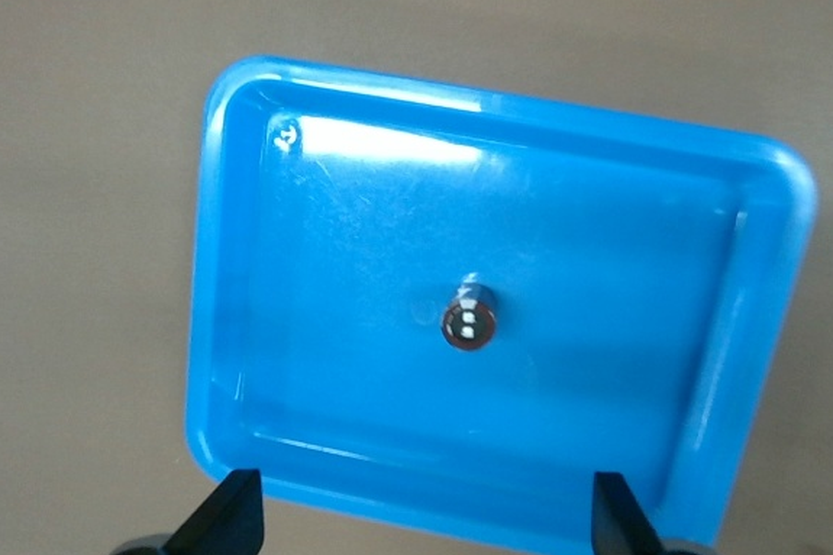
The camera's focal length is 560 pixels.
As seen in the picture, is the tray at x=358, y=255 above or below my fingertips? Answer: Above.
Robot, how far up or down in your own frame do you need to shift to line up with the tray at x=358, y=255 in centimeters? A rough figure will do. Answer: Up 7 cm.
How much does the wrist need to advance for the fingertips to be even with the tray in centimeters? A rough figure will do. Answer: ~19 cm.
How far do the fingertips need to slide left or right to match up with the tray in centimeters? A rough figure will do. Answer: Left 5 cm.
